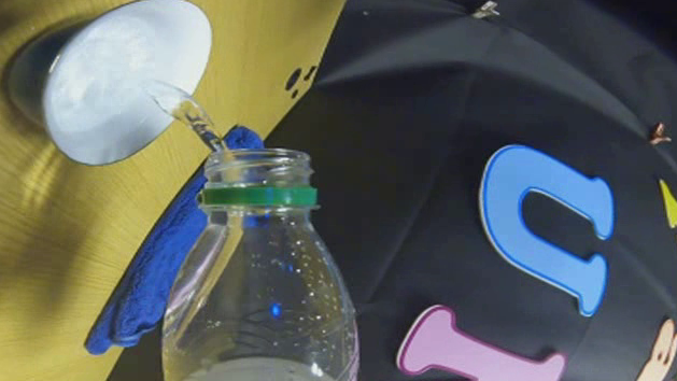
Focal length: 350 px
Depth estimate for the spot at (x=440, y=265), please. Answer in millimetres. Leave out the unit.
582

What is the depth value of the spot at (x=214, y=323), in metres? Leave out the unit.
0.085

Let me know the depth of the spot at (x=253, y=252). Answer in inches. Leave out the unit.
3.7

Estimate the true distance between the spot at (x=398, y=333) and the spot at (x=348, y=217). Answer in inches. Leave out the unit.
9.7

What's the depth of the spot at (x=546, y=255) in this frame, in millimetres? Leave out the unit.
585

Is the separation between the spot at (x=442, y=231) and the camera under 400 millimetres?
No.

